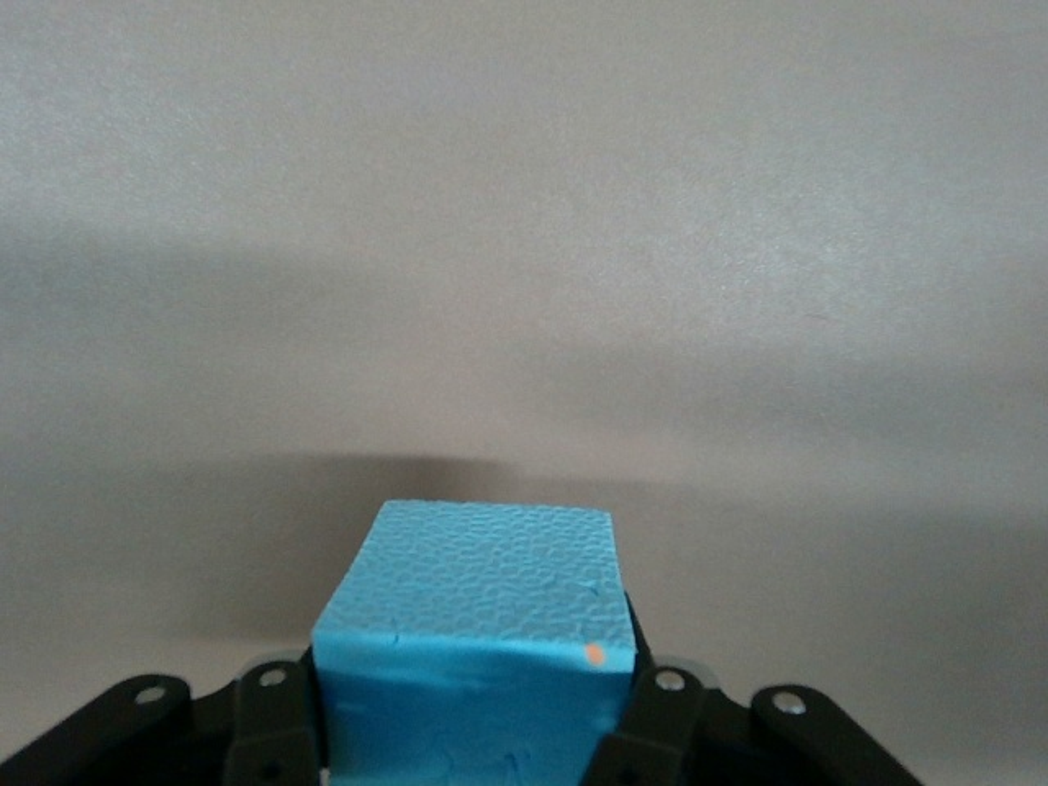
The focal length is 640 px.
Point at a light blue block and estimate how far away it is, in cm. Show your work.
Position in the image: (475, 647)
Edges: (313, 643), (634, 643)
Apparent span = 634 − 313 = 321 px
Actual span ≈ 5.6 cm
Depth = focal length × actual span / apparent span = 640 × 5.6 / 321 = 11.2 cm
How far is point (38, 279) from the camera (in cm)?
19.6
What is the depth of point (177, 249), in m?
0.199
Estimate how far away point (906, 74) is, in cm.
21.4
